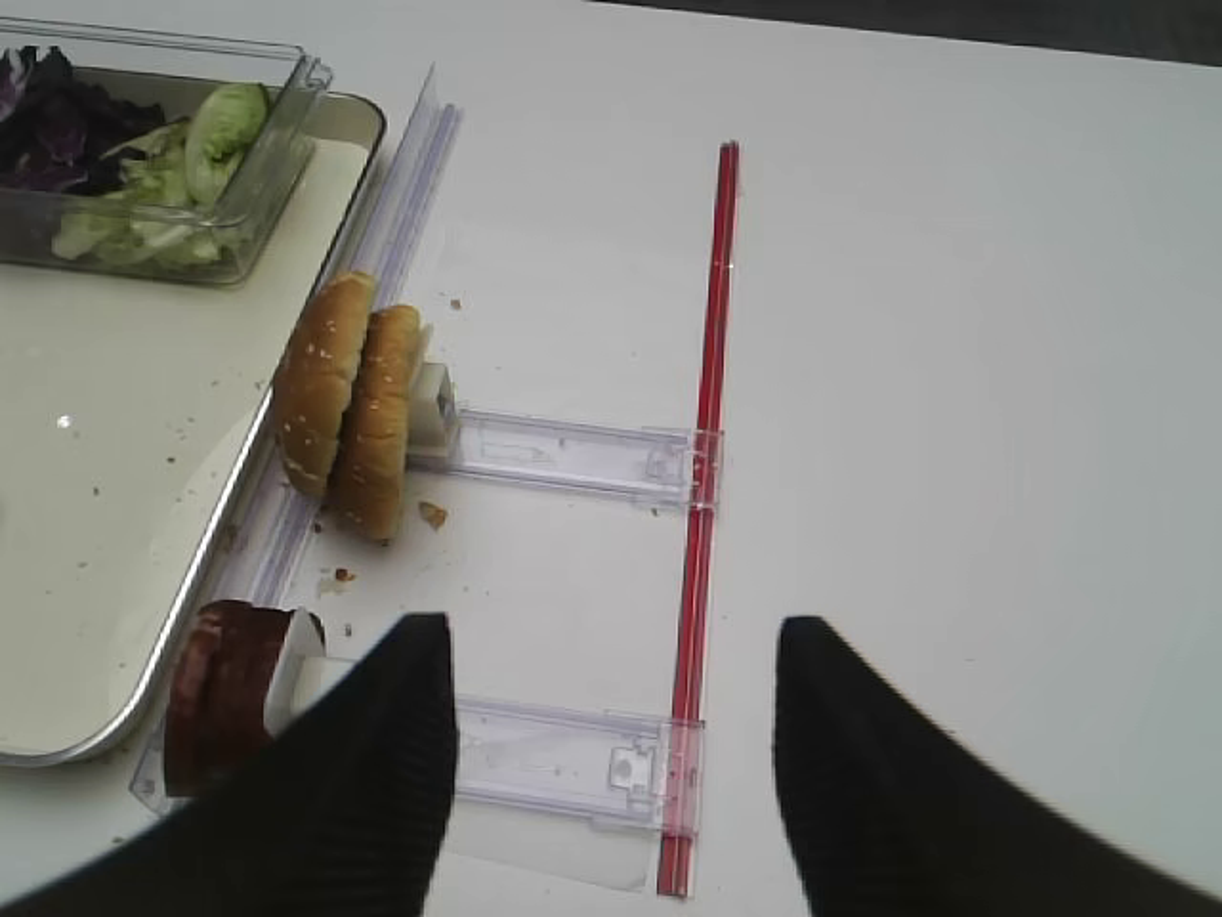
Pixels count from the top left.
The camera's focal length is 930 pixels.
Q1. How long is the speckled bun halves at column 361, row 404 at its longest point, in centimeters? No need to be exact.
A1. About 9cm

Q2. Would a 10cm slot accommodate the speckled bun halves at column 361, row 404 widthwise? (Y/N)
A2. Y

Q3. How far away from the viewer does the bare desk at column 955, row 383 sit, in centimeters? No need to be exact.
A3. About 44cm

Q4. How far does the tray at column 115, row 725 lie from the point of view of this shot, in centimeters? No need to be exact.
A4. About 31cm

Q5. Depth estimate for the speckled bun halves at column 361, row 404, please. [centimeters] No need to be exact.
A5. About 33cm

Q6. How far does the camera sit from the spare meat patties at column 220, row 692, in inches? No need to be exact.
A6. About 11in

